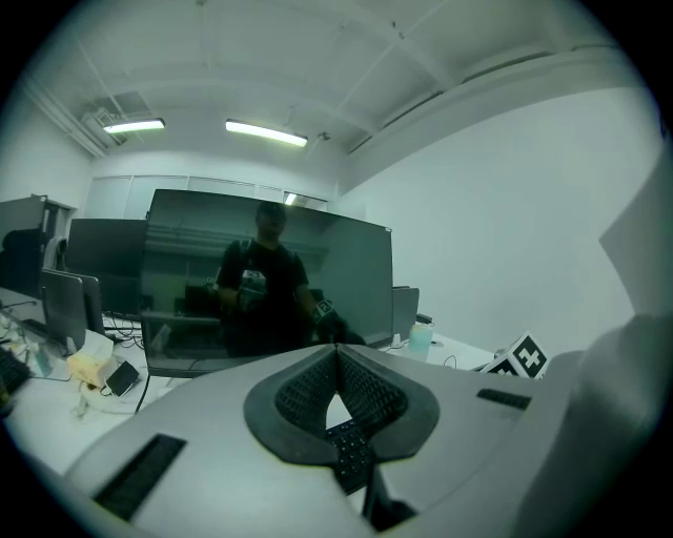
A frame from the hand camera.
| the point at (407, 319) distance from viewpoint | 680 millimeters |
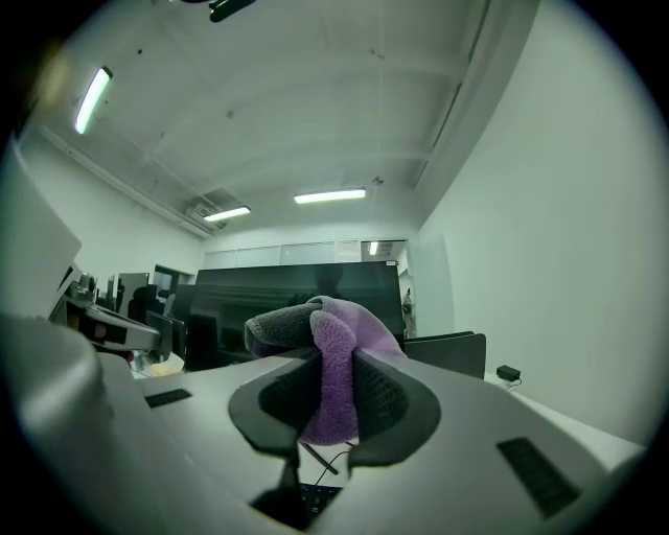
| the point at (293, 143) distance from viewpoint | 2290 millimeters |
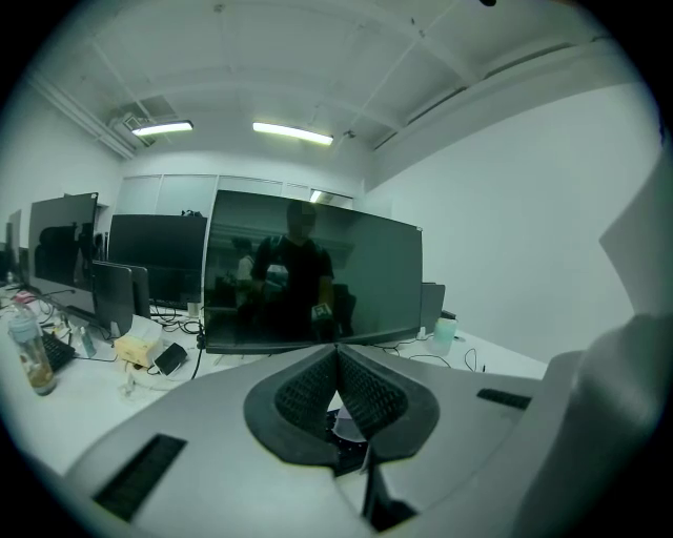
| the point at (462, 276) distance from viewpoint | 1380 millimeters |
